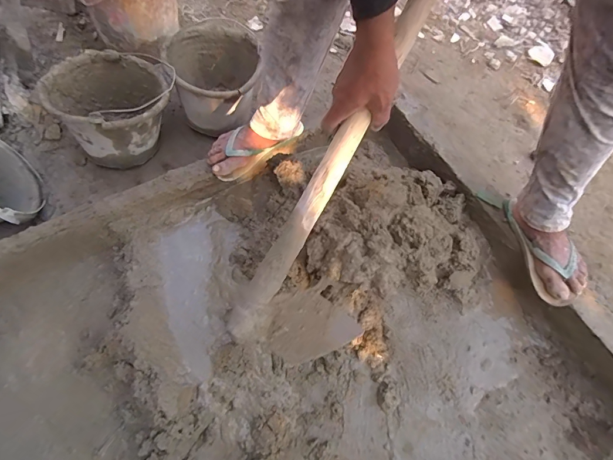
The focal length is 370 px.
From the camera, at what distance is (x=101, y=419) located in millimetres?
802

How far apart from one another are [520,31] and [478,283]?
1097 millimetres

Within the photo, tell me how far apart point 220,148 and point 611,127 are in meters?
0.766

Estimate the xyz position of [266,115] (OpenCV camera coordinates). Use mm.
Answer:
(-96, -267, 849)

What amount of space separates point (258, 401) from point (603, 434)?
76.8 centimetres

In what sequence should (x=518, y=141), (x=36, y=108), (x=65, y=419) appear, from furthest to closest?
(x=518, y=141)
(x=36, y=108)
(x=65, y=419)

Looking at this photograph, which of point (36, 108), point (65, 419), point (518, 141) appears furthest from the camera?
point (518, 141)

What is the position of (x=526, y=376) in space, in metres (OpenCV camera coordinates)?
(0.516, 0.349, 0.927)

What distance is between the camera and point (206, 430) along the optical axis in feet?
2.646

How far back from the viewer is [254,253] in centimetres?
90.4

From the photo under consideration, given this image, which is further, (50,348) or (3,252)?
(50,348)

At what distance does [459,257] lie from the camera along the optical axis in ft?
3.038

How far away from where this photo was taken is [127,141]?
91.1 centimetres

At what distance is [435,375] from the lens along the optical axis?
0.904 meters

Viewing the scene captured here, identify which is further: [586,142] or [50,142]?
[50,142]

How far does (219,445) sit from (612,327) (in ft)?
3.015

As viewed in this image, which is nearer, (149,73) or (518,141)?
(149,73)

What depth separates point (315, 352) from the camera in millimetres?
589

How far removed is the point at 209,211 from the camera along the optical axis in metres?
0.979

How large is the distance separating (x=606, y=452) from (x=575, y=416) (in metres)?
0.084

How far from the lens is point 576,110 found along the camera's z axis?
2.261 feet

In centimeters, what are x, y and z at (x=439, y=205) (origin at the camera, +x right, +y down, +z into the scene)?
(34.1, -6.5, 100.0)

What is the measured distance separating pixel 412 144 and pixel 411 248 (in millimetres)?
387
